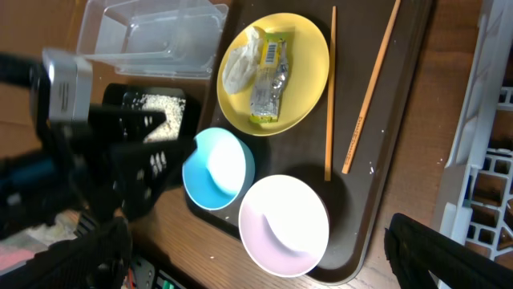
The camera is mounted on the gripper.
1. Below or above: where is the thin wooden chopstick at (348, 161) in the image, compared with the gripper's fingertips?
above
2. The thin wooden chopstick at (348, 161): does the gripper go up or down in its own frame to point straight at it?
down
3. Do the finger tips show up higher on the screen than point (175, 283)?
yes
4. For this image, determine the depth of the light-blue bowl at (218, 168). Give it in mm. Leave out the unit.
427
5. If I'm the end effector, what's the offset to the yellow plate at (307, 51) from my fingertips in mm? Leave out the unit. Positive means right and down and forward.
72, -37, 312
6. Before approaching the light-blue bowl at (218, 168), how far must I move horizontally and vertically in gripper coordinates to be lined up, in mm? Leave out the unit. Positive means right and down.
-61, 144
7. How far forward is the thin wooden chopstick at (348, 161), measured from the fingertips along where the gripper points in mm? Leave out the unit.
211
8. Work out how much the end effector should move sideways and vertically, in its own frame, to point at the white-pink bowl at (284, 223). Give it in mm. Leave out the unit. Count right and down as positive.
39, 173
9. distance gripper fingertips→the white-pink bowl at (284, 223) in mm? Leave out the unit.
269
